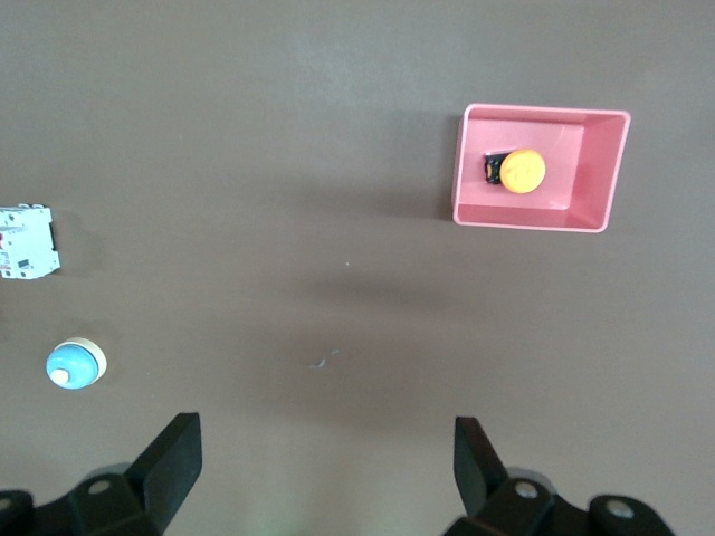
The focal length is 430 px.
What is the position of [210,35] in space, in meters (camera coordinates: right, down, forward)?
(-0.152, -0.239, 0.436)

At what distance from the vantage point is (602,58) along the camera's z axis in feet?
1.390

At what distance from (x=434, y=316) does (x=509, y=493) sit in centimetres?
41.8

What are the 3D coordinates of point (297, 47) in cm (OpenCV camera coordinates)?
(-6.3, -22.5, 43.6)

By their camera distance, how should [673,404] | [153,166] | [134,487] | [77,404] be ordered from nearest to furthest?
[134,487] → [153,166] → [673,404] → [77,404]

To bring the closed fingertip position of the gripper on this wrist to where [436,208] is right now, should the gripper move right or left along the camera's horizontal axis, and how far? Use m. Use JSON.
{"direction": "right", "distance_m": 0.095}

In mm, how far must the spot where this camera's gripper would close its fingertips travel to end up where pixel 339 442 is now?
452

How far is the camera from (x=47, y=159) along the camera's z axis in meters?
0.484

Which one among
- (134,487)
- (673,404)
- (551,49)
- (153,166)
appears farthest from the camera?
(673,404)

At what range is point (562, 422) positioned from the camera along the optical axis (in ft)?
1.814

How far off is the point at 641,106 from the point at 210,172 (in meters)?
0.458

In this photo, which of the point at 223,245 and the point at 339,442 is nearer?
the point at 223,245

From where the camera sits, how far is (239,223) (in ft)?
1.626

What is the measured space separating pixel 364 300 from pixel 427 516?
342mm

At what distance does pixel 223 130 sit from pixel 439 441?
468 millimetres

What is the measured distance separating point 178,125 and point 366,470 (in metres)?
0.497

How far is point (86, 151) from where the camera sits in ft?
1.571

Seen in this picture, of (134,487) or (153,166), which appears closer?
(134,487)

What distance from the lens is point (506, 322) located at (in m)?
0.515

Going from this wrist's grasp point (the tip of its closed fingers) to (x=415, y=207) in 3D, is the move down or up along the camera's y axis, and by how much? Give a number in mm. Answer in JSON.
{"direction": "up", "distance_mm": 129}

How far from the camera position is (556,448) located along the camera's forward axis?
1.854 feet

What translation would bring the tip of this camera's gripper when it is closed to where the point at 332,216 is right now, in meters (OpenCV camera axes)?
(-0.021, -0.120, 0.323)

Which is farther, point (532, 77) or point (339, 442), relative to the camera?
point (339, 442)

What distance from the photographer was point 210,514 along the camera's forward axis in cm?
63.4

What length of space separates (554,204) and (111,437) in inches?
25.67

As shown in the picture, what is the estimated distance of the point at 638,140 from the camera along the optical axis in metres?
0.445

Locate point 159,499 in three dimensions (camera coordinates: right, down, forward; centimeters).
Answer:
(-5.6, 6.4, 11.8)
